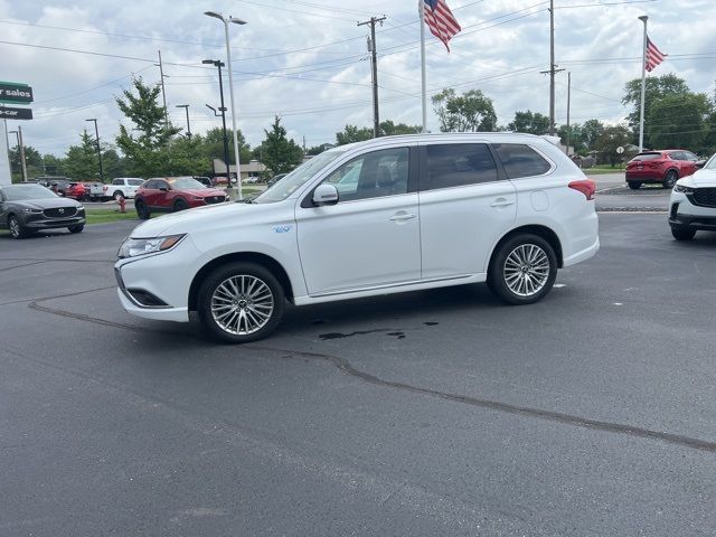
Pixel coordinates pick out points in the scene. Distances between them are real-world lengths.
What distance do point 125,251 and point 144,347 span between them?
0.96 meters

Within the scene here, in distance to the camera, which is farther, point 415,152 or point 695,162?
point 695,162

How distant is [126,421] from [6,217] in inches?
695

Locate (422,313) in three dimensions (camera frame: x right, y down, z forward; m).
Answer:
(0.71, 0.50, 6.80)

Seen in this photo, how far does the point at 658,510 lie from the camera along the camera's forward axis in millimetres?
2928

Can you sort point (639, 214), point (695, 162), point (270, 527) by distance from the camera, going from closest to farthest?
point (270, 527), point (639, 214), point (695, 162)

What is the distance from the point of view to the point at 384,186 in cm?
639

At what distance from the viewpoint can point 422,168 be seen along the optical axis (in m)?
6.55

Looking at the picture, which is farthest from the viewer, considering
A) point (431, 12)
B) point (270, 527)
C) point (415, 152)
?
point (431, 12)

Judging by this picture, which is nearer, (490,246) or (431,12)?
(490,246)

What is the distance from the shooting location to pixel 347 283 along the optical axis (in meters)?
6.21

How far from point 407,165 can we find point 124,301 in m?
3.19

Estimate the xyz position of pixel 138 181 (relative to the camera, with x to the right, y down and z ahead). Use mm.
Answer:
(-18069, -7126, 50562)

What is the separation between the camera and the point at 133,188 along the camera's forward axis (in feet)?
161

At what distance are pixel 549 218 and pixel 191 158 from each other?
102 feet

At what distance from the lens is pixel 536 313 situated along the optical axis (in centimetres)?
659

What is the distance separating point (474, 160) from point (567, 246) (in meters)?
1.48

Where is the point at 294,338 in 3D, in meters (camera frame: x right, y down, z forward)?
(-0.63, 0.69, 6.10)

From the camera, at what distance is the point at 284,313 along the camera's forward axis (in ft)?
23.5

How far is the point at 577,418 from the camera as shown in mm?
3936

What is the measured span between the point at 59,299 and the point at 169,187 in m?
15.2

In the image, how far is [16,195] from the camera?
1955cm

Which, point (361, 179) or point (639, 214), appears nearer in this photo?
point (361, 179)
